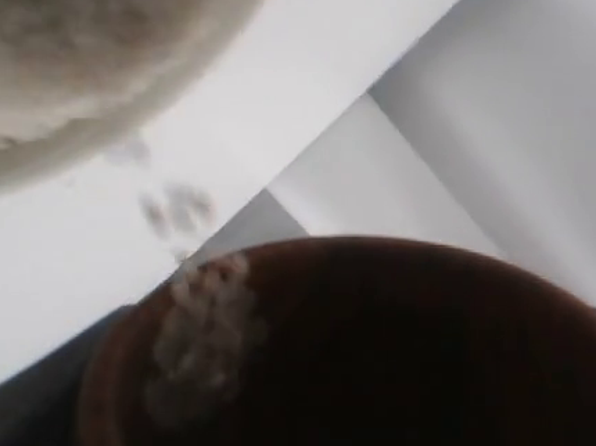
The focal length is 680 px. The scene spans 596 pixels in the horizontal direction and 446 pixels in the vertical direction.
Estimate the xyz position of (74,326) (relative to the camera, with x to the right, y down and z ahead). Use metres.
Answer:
(-0.113, 0.052, 0.360)

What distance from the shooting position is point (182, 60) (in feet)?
0.536

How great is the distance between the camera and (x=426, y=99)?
1.359 feet

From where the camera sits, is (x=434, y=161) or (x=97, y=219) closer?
(x=97, y=219)

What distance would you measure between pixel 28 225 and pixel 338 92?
0.583 ft

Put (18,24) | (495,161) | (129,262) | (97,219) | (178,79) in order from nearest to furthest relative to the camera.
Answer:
(18,24)
(178,79)
(97,219)
(129,262)
(495,161)

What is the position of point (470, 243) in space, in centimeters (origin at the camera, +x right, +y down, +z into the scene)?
(9.8, 1.1, 38.1)

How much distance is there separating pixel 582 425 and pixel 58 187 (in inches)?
8.16

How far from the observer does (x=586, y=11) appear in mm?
407

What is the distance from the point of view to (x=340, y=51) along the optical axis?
336mm

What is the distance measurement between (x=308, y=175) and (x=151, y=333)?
29.7 cm

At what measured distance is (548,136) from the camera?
0.397 m

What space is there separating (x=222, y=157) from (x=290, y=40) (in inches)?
2.71

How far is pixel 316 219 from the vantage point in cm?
39.5

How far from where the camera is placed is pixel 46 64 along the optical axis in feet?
0.472

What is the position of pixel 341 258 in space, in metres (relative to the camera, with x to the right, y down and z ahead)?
(0.008, 0.006, 0.121)

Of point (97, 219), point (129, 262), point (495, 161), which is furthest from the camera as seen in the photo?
point (495, 161)

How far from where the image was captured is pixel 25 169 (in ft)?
0.491

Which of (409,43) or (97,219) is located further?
(409,43)

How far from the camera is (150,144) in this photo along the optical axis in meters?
0.278

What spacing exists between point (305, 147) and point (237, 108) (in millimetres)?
95

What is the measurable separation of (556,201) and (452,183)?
0.060 metres

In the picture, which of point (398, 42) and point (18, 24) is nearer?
point (18, 24)
